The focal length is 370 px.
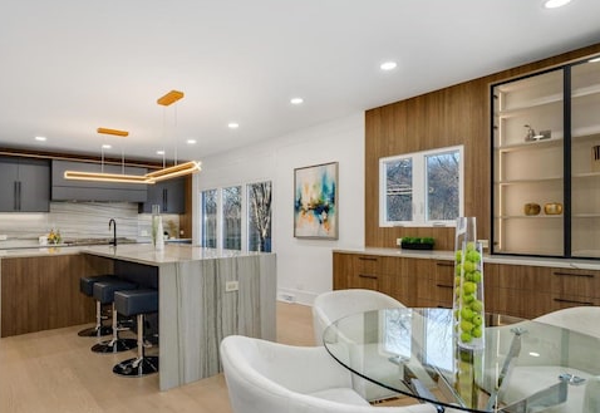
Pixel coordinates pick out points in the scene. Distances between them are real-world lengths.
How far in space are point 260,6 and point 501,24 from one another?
5.57ft

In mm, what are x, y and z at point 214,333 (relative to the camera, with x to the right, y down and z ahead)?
(-692, 1015, 2872)

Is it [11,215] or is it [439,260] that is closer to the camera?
[439,260]

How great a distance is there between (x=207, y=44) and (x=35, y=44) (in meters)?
1.30

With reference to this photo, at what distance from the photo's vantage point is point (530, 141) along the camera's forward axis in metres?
3.45

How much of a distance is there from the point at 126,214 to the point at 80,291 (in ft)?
12.6

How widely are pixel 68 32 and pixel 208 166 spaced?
4.94 metres

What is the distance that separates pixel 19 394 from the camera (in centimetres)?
231

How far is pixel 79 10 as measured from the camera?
2371 millimetres

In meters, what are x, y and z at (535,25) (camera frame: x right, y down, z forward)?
(1.64, -1.26, 2.88)

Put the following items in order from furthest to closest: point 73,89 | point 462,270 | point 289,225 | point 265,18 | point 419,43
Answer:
point 289,225
point 73,89
point 419,43
point 265,18
point 462,270

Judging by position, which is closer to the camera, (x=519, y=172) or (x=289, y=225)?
(x=519, y=172)

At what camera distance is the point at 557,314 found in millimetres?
2132

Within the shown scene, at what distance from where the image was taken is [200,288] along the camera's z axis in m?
2.80

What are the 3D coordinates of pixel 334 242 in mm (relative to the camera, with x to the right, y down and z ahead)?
(456, 513, 5177)

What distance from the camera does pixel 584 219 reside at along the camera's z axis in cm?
311

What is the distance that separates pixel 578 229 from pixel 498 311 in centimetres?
87

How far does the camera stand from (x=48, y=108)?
4214 millimetres

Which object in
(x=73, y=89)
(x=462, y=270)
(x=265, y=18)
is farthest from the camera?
(x=73, y=89)

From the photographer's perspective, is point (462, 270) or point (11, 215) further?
point (11, 215)

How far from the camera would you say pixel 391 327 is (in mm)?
1927

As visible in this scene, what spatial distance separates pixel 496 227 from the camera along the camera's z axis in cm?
361

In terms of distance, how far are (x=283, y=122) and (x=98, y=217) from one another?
4.36 meters
